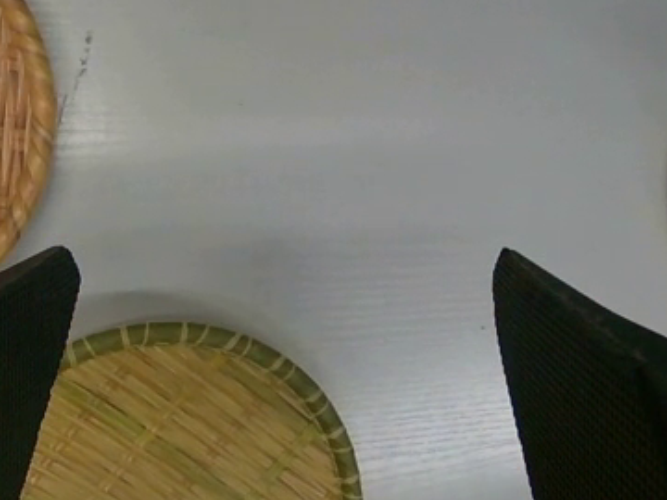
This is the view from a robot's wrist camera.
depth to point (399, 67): 341 mm.
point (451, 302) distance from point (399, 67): 117 mm.
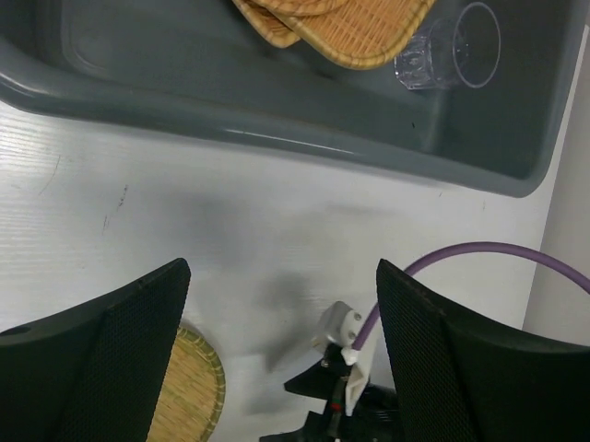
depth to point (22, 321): 290 mm.
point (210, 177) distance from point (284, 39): 141 mm.
